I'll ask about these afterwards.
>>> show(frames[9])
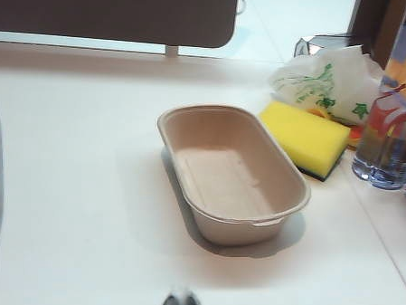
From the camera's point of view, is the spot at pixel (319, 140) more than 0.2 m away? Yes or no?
yes
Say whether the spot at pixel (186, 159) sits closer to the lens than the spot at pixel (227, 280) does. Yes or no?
no
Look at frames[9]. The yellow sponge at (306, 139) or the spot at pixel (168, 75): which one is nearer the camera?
the yellow sponge at (306, 139)
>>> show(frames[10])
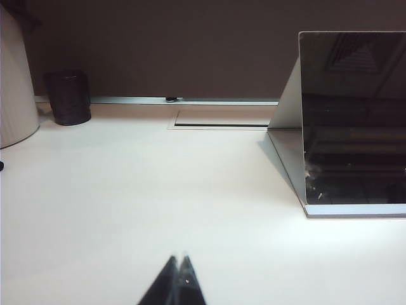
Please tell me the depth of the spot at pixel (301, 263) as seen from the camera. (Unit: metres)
0.29 m
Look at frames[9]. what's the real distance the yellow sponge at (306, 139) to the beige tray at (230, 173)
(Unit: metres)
0.09 m
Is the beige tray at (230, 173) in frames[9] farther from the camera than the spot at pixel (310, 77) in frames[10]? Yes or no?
yes
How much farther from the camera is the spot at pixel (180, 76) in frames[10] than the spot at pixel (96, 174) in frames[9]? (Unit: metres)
0.26 m
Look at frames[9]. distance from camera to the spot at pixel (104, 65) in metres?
0.65 m
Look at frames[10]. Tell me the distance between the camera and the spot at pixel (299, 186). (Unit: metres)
0.41 m
